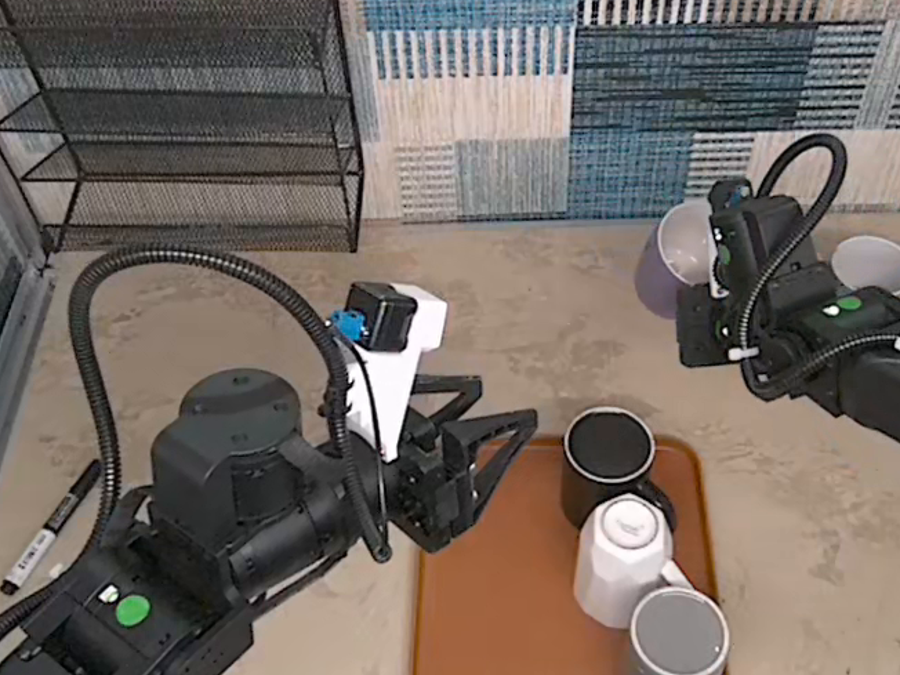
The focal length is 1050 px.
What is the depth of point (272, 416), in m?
0.498
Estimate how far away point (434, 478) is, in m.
0.563
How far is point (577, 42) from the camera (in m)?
1.094
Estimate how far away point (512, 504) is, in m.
1.002
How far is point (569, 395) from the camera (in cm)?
108.6
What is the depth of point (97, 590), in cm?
49.8
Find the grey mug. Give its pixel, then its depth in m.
(679, 638), 0.793 m
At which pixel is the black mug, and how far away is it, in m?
(608, 449), 0.922 m
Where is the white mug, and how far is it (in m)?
(625, 541), 0.848 m
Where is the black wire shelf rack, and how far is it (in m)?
(104, 71), 1.106 m
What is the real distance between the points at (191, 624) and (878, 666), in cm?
64.5
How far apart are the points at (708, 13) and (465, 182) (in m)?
0.337
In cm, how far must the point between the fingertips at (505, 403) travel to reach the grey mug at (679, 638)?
26.7
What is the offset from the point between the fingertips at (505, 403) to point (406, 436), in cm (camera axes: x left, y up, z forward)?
5.6, -1.3, -7.7
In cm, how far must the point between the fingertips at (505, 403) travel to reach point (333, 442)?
13.3
